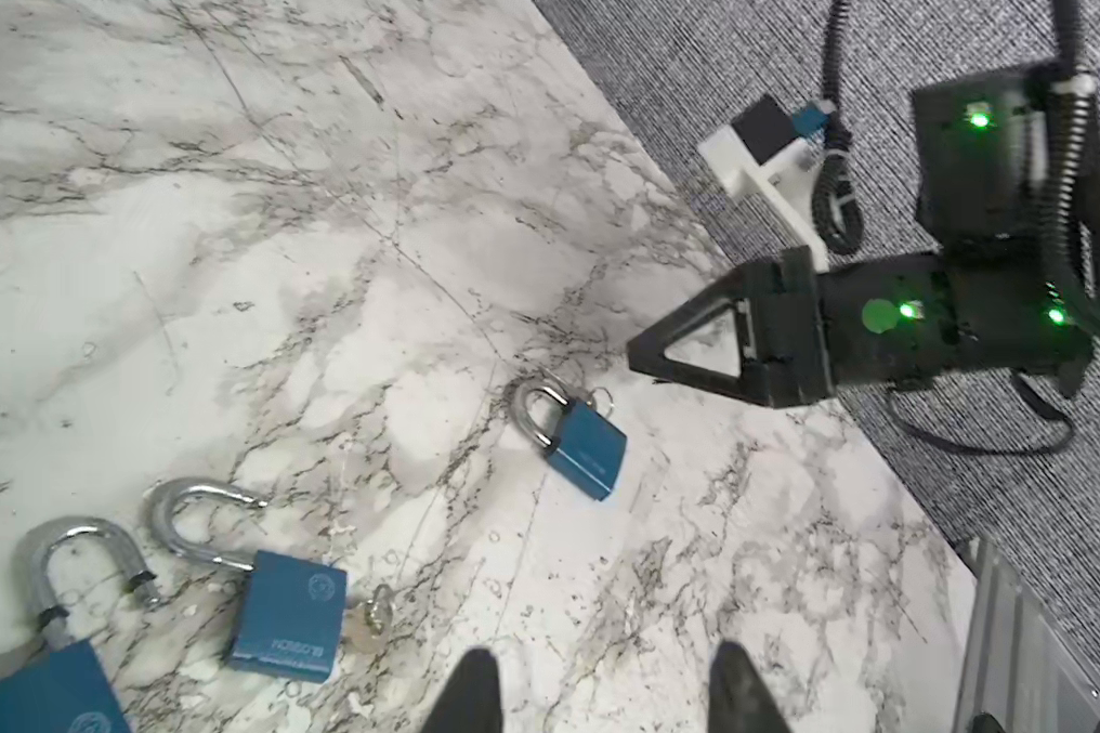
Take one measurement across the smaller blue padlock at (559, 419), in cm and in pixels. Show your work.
Actual size ≈ 7.4 cm
Opposite edges: (523, 379), (616, 481)
Size in the image = √((616 - 523)² + (481 - 379)²) = 138 px
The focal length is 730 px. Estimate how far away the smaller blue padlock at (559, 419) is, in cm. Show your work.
Distance = focal length × actual size / size in the image = 730 × 7.4 / 138 = 39.1 cm
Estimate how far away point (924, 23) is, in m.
0.626
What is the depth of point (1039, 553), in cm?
65.8
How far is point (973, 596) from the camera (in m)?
0.597
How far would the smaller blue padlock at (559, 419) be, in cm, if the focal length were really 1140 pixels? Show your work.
Distance = focal length × actual size / size in the image = 1140 × 7.4 / 138 = 61.1 cm
